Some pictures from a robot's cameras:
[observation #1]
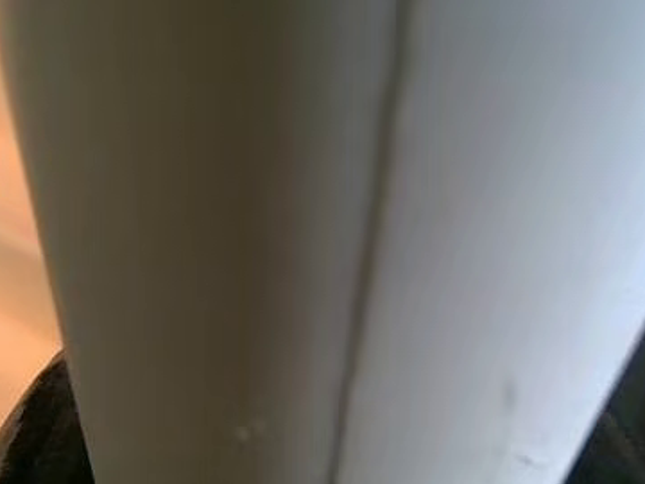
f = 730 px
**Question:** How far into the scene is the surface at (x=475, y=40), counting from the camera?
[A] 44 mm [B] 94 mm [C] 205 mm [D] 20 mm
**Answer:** A

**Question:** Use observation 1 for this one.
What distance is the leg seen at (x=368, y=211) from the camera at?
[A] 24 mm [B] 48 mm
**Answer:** B

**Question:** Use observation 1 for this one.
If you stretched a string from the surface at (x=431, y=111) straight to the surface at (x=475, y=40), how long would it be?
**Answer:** 5 mm

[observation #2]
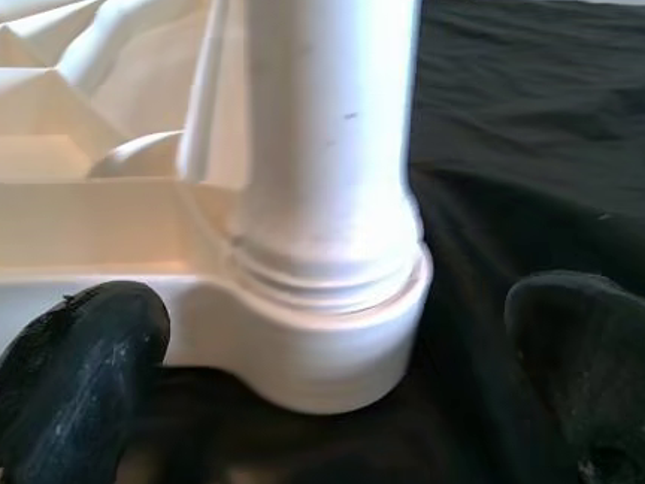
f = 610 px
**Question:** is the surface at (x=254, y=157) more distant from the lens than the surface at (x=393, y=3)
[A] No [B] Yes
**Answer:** B

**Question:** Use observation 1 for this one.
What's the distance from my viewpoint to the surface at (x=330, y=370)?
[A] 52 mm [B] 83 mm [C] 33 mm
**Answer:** A

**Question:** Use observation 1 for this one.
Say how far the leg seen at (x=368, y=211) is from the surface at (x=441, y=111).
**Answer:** 8 mm

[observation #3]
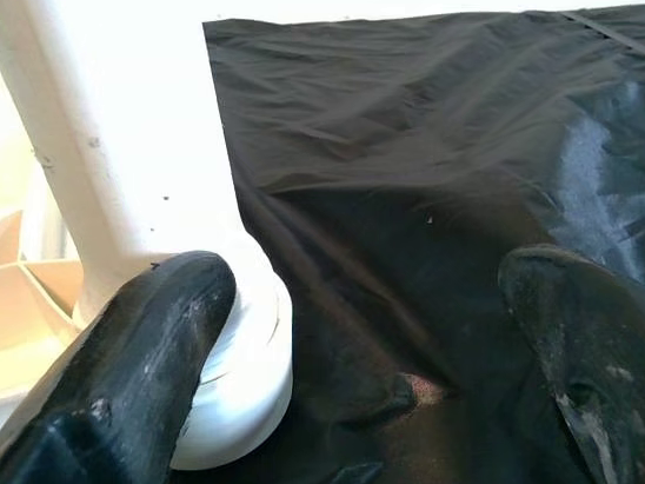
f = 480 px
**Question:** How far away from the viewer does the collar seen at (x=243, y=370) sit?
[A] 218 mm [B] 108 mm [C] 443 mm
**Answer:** B

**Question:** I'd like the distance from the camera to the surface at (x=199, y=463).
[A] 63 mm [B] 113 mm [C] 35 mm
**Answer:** B

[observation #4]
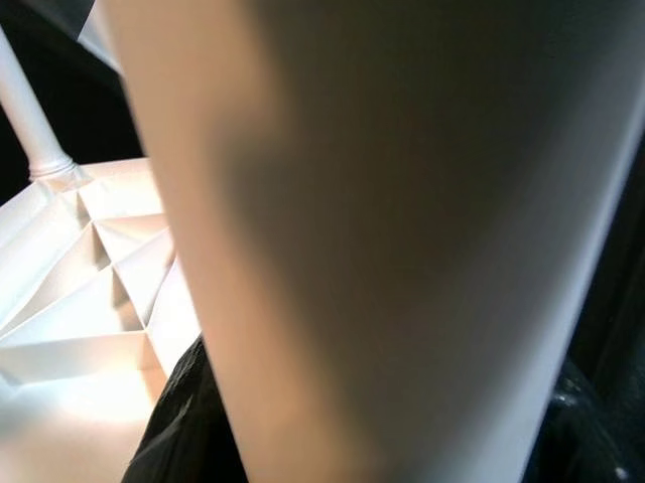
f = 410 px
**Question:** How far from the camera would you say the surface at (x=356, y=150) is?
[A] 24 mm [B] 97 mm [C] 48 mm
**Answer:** C

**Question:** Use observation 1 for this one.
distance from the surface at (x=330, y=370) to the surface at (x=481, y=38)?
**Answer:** 24 mm

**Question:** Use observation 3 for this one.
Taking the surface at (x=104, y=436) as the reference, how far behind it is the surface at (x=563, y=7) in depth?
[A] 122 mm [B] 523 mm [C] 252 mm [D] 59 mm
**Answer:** B

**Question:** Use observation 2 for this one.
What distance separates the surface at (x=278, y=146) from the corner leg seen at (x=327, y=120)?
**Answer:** 13 mm

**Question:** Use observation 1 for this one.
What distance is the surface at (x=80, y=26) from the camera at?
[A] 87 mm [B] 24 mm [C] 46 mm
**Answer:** C

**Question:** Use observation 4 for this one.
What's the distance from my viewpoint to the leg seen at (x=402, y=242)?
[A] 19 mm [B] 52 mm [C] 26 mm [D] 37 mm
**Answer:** B

